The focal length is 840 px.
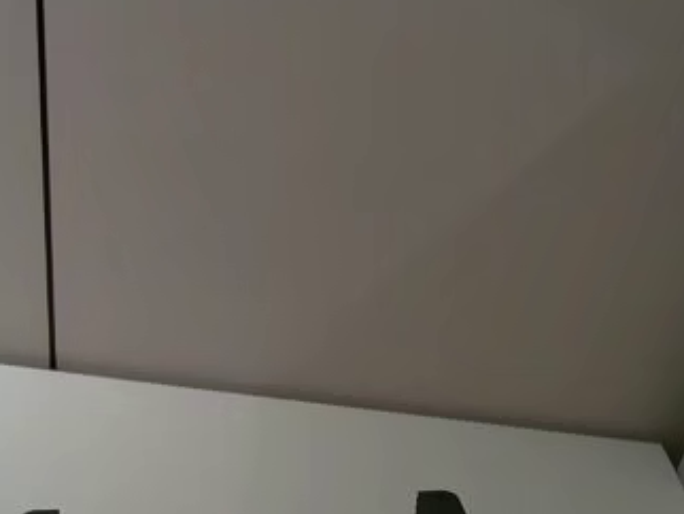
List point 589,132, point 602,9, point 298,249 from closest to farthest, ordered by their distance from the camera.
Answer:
point 602,9, point 589,132, point 298,249

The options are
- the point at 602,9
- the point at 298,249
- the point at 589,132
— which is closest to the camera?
the point at 602,9

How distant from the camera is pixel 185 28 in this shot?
0.468 m

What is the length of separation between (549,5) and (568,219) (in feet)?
0.416

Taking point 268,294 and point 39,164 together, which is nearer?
point 39,164

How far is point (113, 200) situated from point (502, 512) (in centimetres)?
30.6

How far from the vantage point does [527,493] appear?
53.5cm

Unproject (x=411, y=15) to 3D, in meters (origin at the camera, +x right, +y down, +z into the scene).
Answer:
(0.035, -0.129, 0.468)

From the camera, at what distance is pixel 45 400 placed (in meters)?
0.530

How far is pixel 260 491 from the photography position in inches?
19.45

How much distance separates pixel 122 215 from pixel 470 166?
0.701ft

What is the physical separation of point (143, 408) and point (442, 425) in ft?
0.667

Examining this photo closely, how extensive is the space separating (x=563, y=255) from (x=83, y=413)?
0.319 metres

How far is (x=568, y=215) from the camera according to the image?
0.524m

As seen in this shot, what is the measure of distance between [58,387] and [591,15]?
0.392m

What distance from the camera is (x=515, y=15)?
18.50 inches

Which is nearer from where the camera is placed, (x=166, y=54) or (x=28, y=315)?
(x=166, y=54)

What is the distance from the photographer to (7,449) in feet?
1.591

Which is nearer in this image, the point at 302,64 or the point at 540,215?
the point at 302,64

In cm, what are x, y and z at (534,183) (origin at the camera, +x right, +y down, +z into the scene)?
(11.0, -4.2, 51.5)

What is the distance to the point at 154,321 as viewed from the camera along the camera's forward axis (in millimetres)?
556

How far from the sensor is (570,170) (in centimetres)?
51.1

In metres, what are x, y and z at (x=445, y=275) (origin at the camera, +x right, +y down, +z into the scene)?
(0.063, 0.012, 0.542)
